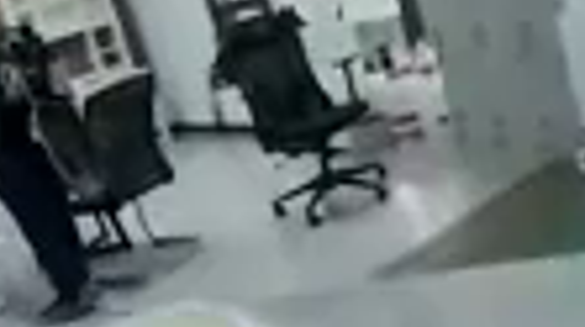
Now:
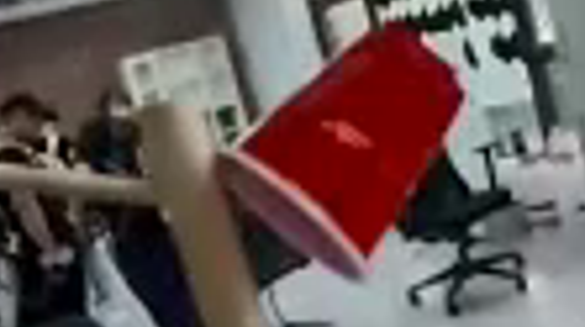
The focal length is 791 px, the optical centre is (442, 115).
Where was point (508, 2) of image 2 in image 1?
out of view
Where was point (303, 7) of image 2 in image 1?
out of view
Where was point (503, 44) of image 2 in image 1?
out of view
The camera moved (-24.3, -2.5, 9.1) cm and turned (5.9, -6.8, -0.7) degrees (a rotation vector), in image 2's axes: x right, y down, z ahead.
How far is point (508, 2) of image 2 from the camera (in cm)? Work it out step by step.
Match in image 1: out of view, so can't triangulate
Depth by eye ≈ 463.7 cm
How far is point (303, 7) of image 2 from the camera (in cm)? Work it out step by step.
Match in image 1: out of view, so can't triangulate
Depth by eye ≈ 518.5 cm
